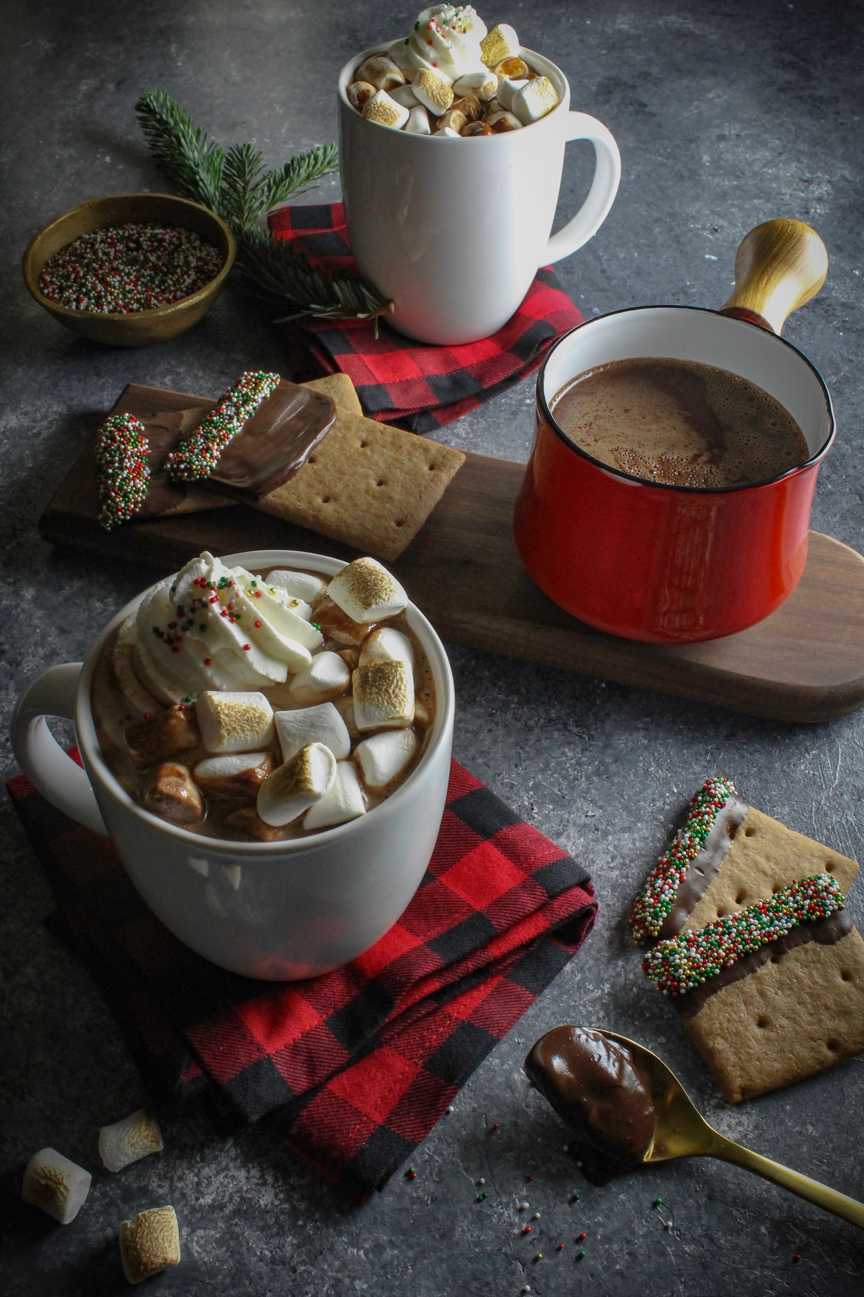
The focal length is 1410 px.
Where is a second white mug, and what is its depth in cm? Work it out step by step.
Location: (463, 212)
Opposite edges: (354, 250), (619, 157)
Span in the image = √((619 − 354)² + (250 − 157)²) = 281 px
True span ≈ 11.7 cm
Depth = focal length × true span ÷ span in the image = 1410 × 11.7 ÷ 281 = 58.7 cm
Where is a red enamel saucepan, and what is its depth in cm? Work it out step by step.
Location: (662, 524)
Opposite edges: (611, 633), (790, 221)
Span in the image = √((790 − 611)² + (633 − 221)²) = 449 px
True span ≈ 15.2 cm
Depth = focal length × true span ÷ span in the image = 1410 × 15.2 ÷ 449 = 47.7 cm
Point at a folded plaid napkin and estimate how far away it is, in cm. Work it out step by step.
Location: (344, 1018)
Opposite edges: (105, 992), (562, 966)
Span in the image = √((562 − 105)² + (992 − 966)²) = 458 px
True span ≈ 13.8 cm
Depth = focal length × true span ÷ span in the image = 1410 × 13.8 ÷ 458 = 42.5 cm
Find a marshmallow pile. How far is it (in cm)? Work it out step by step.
Location: (279, 723)
Opposite edges: (123, 730), (414, 678)
Span in the image = √((414 − 123)² + (730 − 678)²) = 296 px
True span ≈ 7.9 cm
Depth = focal length × true span ÷ span in the image = 1410 × 7.9 ÷ 296 = 37.6 cm
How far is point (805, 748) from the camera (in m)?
0.501
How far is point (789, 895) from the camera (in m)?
0.450
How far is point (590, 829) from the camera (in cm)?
47.8
